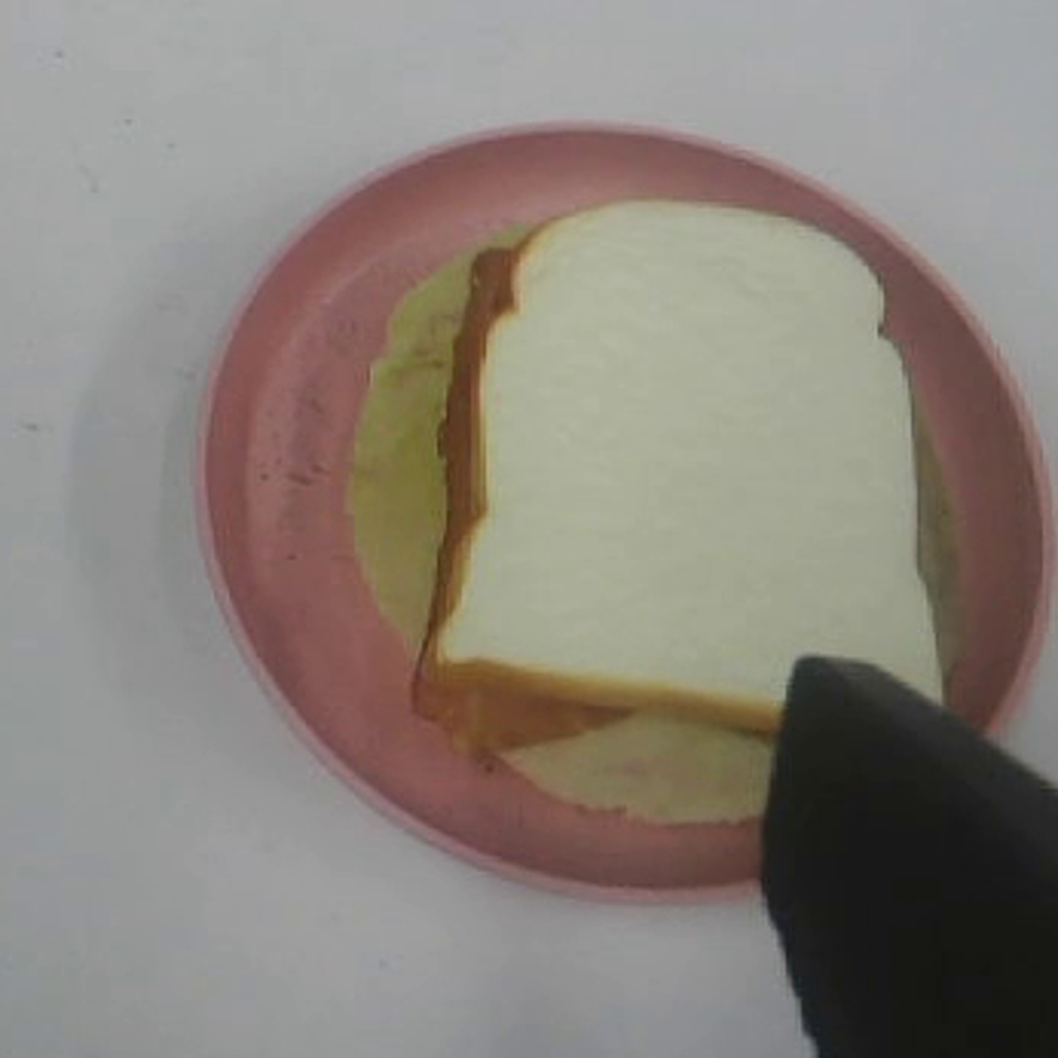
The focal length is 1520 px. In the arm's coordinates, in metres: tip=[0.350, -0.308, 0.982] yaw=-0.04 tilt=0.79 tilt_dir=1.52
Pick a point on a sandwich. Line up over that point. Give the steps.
Sandwich: pixel (689, 484)
Spot straight below the gripper: (265, 977)
Error right in the picture ≈ 0.095 m
Error up in the picture ≈ 0.103 m
Picture right, in the arm's axes = (cos(yaw), sin(yaw)) = (cos(-0.04), sin(-0.04)) = (0.999, -0.040)
Picture up, in the arm's axes = (-sin(yaw), cos(yaw)) = (0.040, 0.999)
Move = error right × picture right + error up × picture up = 0.095 × (0.999, -0.040) + 0.103 × (0.040, 0.999) = (0.099, 0.099) m
Target = tip + move = (0.350, -0.308) + (0.099, 0.099) = (0.449, -0.209) m
Length of the move = √(0.099² + 0.099²) = 0.140 m
Lined up to begin with (within 0.02 m)? 0.140 ≥ 0.02, so no
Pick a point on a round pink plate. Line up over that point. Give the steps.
Round pink plate: pixel (276, 469)
Spot straight below the gripper: (265, 977)
Error right in the picture ≈ 0.001 m
Error up in the picture ≈ 0.124 m
Picture right, in the arm's axes = (cos(yaw), sin(yaw)) = (cos(-0.04), sin(-0.04)) = (0.999, -0.040)
Picture up, in the arm's axes = (-sin(yaw), cos(yaw)) = (0.040, 0.999)
Move = error right × picture right + error up × picture up = 0.001 × (0.999, -0.040) + 0.124 × (0.040, 0.999) = (0.006, 0.124) m
Target = tip + move = (0.350, -0.308) + (0.006, 0.124) = (0.356, -0.184) m
Length of the move = √(0.006² + 0.124²) = 0.124 m
Lined up to begin with (within 0.02 m)? 0.124 ≥ 0.02, so no
